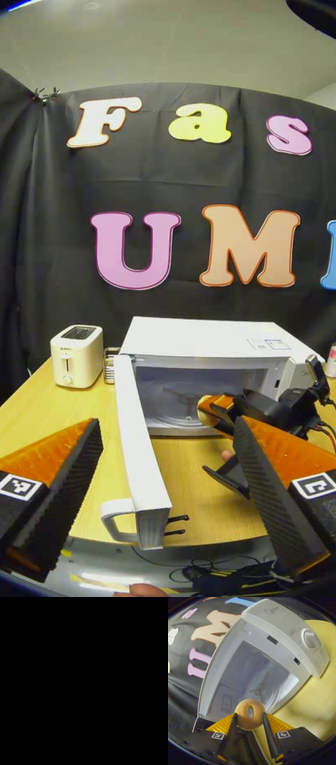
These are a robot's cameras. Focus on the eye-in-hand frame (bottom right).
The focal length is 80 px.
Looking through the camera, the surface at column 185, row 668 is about 457 mm away.
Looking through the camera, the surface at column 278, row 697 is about 203 mm away.
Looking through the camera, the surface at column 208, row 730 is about 61 mm away.
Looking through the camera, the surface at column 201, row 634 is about 344 mm away.
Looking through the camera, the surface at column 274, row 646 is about 118 mm away.
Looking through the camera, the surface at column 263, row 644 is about 114 mm away.
